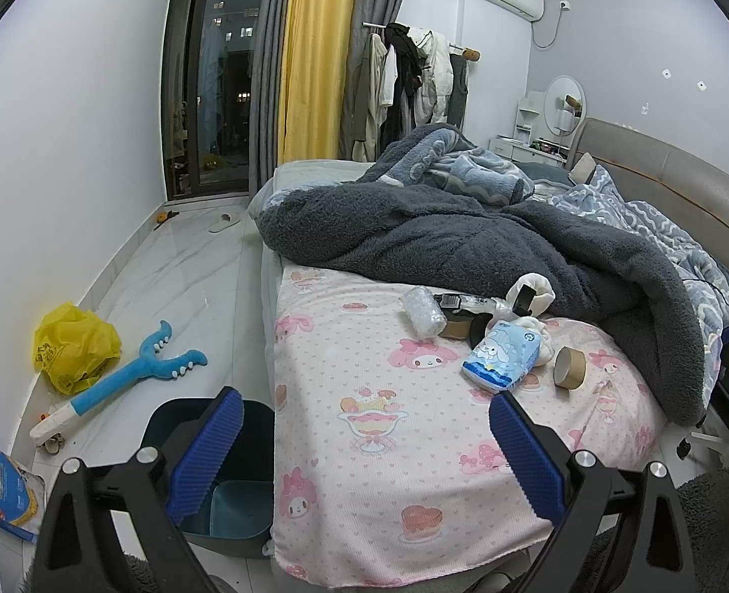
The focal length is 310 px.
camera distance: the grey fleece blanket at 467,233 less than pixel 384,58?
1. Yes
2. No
1.
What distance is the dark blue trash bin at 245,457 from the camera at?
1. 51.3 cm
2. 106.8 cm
1.
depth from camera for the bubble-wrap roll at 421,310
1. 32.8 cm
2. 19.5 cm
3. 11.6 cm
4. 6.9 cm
1.
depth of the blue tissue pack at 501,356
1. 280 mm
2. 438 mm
1.
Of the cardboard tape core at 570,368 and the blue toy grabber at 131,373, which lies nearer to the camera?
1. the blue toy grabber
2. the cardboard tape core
2.
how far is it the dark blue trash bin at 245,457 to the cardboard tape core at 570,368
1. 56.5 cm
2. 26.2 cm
1.
